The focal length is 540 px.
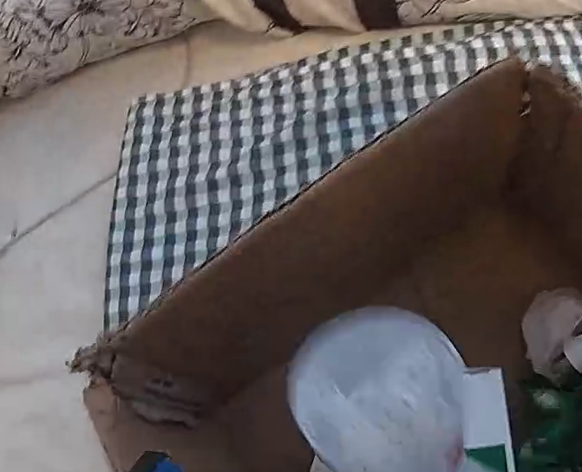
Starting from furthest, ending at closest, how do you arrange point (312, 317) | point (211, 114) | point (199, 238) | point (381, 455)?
1. point (211, 114)
2. point (199, 238)
3. point (312, 317)
4. point (381, 455)

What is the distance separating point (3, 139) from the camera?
21.76 inches

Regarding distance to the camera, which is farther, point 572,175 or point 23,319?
point 23,319

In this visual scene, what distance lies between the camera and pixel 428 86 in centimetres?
39.9

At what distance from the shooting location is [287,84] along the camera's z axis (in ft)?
1.424

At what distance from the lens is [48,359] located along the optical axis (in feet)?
1.344

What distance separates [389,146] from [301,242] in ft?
0.194

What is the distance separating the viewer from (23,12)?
424 millimetres

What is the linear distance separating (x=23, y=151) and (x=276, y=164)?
12.15 inches

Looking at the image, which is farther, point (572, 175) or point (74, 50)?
point (74, 50)

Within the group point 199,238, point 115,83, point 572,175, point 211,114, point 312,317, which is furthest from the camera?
point 115,83

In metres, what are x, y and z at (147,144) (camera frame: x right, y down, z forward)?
(-0.125, -0.080, 0.447)

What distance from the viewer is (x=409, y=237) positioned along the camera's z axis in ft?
0.984

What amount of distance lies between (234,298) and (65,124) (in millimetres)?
373

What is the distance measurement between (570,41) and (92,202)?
429 mm

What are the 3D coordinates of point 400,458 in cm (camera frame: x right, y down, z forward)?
(4.1, 8.7, 19.3)

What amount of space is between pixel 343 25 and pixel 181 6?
0.457ft

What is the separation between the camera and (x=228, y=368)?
30.0cm

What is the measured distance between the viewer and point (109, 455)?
200mm

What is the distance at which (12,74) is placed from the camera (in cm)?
50.0

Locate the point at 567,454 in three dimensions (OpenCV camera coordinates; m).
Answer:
(0.150, 0.120, 0.249)

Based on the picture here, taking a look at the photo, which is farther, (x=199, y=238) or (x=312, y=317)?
(x=199, y=238)

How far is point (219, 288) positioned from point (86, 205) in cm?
27.3
